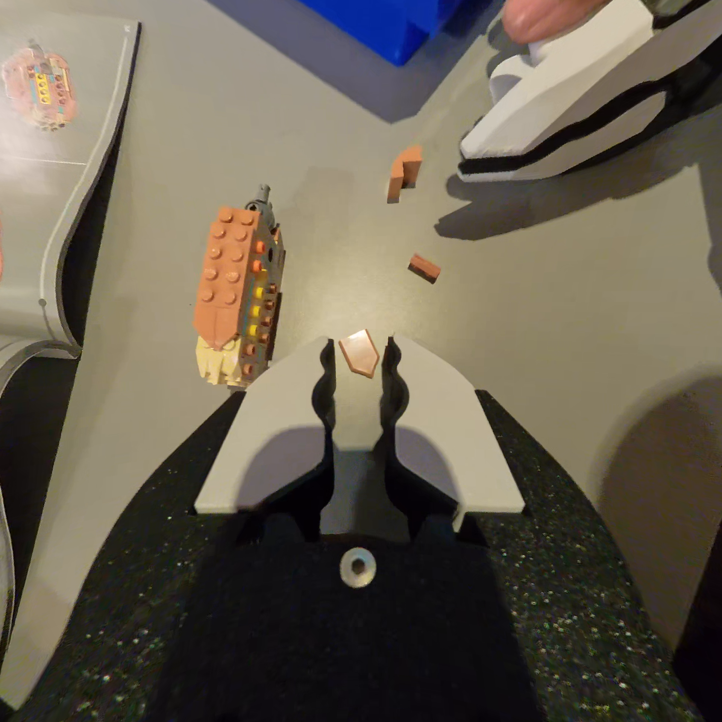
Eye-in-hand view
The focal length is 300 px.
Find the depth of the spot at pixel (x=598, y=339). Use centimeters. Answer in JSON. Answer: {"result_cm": 15.7}
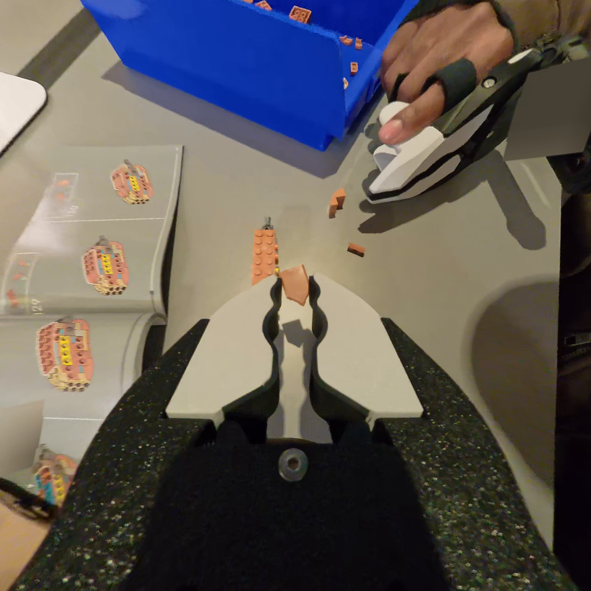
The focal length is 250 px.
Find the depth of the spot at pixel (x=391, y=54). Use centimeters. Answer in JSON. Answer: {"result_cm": 20.9}
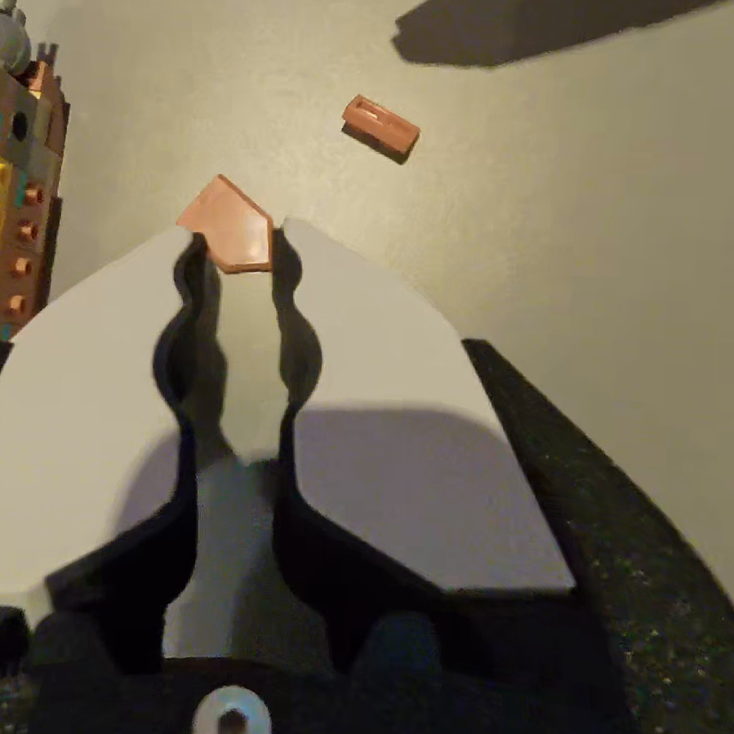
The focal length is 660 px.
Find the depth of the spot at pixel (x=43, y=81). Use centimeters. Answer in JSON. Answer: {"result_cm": 12.4}
